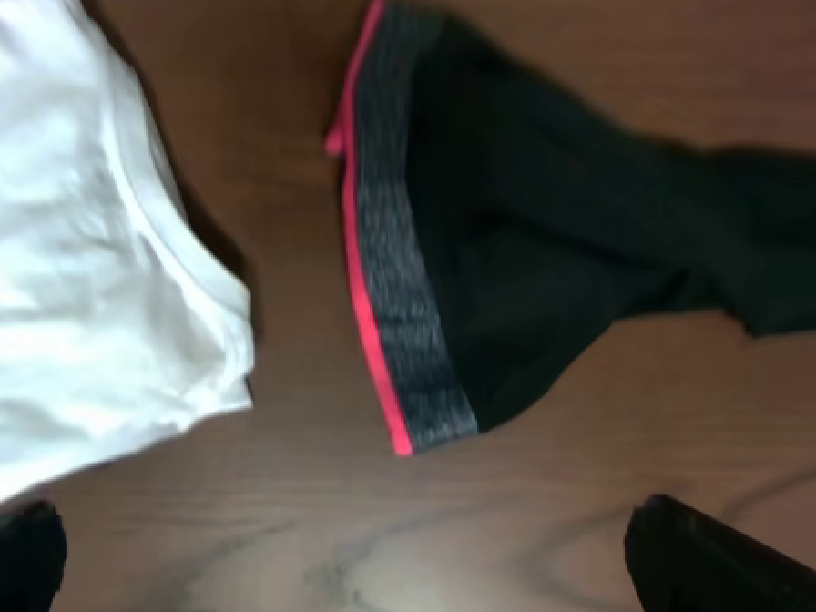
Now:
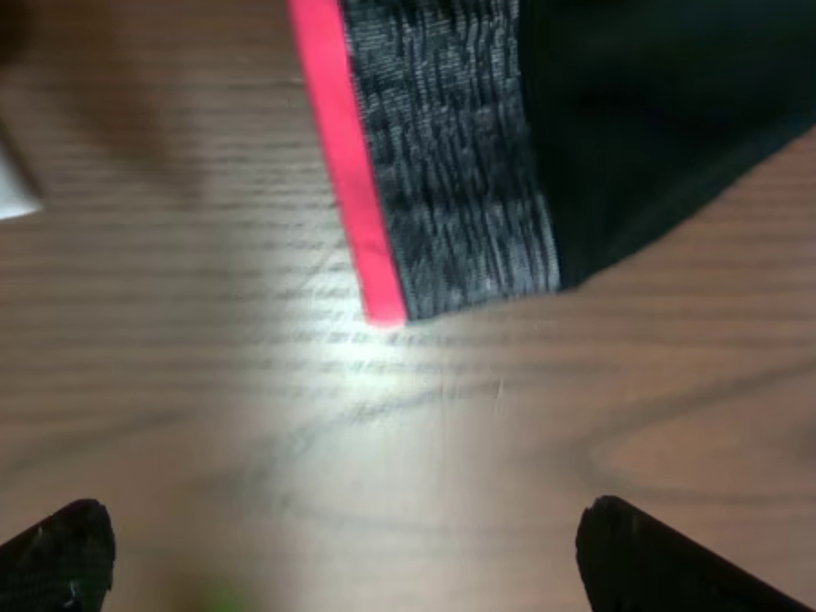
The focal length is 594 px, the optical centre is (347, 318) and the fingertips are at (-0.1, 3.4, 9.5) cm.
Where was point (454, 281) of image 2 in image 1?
[429, 425]
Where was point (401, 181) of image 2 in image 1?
[403, 383]
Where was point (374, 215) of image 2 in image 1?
[392, 398]
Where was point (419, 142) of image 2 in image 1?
[408, 368]
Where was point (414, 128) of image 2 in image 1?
[405, 362]
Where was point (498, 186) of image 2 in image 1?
[442, 383]
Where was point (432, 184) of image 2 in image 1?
[416, 384]
